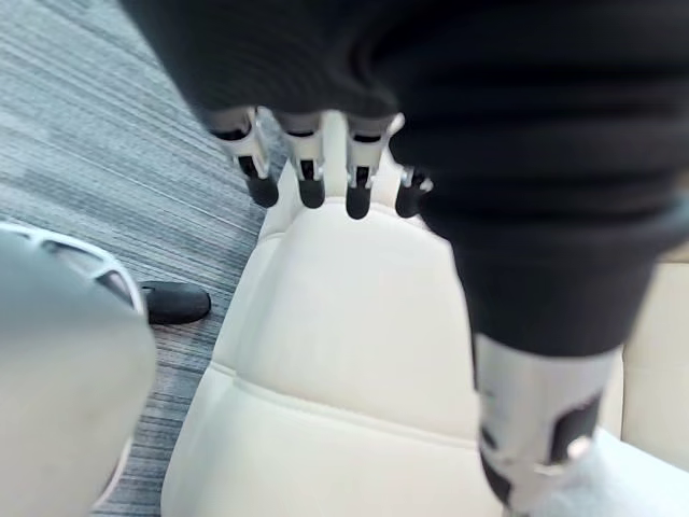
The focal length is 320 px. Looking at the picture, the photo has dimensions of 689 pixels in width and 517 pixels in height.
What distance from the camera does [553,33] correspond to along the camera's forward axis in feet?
0.126

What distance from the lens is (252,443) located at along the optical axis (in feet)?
0.795

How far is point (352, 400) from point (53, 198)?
0.541 metres

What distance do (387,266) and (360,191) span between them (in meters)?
0.125

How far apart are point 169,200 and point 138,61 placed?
0.794 ft

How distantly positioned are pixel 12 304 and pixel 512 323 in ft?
0.779

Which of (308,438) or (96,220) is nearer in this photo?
(308,438)

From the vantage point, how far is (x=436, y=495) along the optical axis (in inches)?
10.73

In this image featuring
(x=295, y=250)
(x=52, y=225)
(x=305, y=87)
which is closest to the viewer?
(x=305, y=87)

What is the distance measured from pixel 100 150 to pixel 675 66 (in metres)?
0.667

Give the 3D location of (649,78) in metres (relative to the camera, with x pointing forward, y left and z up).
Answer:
(0.040, -0.037, 0.024)

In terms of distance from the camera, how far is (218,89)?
0.076 m

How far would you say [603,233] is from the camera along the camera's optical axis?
48mm

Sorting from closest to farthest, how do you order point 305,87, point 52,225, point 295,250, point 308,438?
point 305,87, point 308,438, point 295,250, point 52,225

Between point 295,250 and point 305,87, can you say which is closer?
point 305,87

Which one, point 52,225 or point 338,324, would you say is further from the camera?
point 52,225

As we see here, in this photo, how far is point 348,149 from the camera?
0.137 meters

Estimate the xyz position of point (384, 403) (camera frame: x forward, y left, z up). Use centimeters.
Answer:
(26.1, -2.6, -10.8)

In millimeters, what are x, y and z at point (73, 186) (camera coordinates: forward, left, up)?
(495, 425, 125)

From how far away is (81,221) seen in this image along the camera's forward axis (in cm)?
49.5

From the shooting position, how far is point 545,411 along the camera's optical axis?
67 millimetres

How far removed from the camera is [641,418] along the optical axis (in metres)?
0.488

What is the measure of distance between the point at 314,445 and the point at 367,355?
7.5 centimetres
